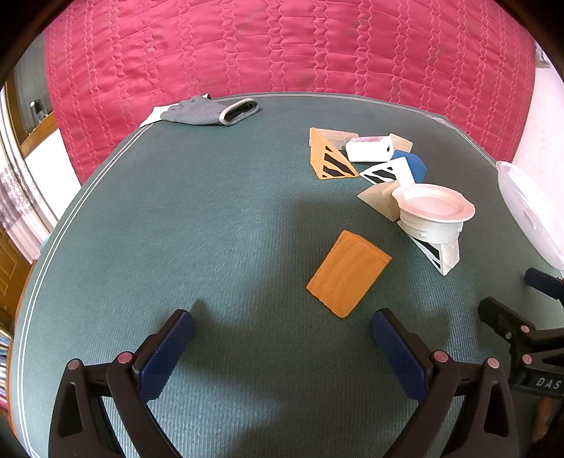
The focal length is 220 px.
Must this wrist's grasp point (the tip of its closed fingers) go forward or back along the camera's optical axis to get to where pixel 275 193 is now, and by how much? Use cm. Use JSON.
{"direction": "forward", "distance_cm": 4.8}

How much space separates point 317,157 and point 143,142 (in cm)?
30.1

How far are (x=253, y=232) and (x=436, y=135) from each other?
39.9 cm

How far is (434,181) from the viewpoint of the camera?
0.199m

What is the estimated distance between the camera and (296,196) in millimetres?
176

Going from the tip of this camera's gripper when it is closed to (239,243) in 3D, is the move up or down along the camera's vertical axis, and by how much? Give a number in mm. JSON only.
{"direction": "up", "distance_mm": 38}

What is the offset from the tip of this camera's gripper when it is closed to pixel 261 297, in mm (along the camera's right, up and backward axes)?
(-13, 6, 7)

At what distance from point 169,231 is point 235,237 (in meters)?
0.058

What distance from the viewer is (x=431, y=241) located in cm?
12.3

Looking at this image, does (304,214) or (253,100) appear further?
(253,100)

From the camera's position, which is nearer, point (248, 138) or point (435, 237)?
point (435, 237)

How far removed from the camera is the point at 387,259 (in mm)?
105

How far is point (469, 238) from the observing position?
14.8 cm

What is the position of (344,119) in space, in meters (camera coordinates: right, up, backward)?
(0.098, 0.206, -0.296)

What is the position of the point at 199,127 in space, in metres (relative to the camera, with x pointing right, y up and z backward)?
(-0.132, 0.188, -0.285)

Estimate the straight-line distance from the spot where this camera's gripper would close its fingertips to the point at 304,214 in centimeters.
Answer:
7.0

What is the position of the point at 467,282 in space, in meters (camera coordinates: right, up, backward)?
(0.143, -0.027, -0.122)

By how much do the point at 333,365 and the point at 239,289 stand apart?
2.72 inches

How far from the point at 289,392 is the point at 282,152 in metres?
0.221

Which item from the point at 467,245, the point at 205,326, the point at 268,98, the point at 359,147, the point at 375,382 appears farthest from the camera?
the point at 268,98

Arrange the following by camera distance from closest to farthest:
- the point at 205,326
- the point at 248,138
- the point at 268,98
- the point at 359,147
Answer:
1. the point at 205,326
2. the point at 359,147
3. the point at 248,138
4. the point at 268,98

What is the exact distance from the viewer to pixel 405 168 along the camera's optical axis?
16.7 cm

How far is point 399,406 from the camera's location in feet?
0.264

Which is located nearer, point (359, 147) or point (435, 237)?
point (435, 237)

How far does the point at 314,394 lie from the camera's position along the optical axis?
0.296ft

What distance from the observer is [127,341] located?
0.102 m

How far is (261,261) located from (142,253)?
0.311ft
